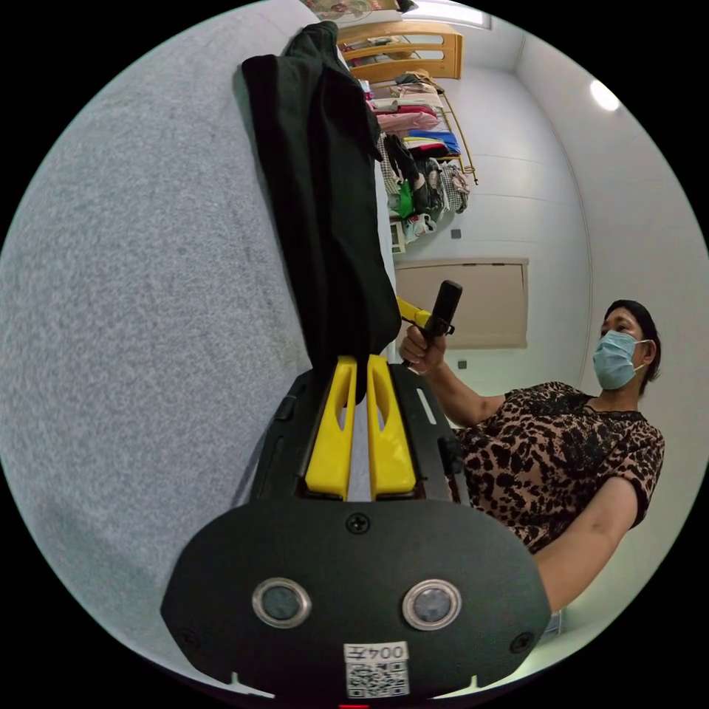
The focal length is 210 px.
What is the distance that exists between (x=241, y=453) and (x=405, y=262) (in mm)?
2992

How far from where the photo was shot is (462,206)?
1.844 meters

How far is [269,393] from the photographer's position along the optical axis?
18.7 cm

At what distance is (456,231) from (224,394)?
10.252 ft

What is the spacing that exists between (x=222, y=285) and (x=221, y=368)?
0.208 feet

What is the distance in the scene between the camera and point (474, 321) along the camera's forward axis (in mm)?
2616

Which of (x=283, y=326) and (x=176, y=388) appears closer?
(x=176, y=388)

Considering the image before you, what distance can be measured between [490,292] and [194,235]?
10.195ft

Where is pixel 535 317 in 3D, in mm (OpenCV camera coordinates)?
(2505, -635, 2272)

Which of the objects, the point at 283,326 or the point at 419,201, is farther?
the point at 419,201

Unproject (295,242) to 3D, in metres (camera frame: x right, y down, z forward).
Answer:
(-0.064, -0.124, 0.188)

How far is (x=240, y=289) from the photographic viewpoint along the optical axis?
0.150 m

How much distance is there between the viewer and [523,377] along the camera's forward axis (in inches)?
103.26

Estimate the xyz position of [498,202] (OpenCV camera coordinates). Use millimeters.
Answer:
(1881, -2150, 1908)

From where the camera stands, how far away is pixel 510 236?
6.651 ft

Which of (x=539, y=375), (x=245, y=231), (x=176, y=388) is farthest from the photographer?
(x=539, y=375)

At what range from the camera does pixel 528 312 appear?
2.281 m

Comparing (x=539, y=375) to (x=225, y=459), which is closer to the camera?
(x=225, y=459)

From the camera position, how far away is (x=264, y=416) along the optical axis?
17.7cm

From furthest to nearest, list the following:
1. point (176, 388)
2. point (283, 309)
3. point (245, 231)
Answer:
point (283, 309) > point (245, 231) > point (176, 388)

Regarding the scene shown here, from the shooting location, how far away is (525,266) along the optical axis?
81.91 inches

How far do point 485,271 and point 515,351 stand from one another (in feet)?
4.063

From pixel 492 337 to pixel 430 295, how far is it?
3.535 feet
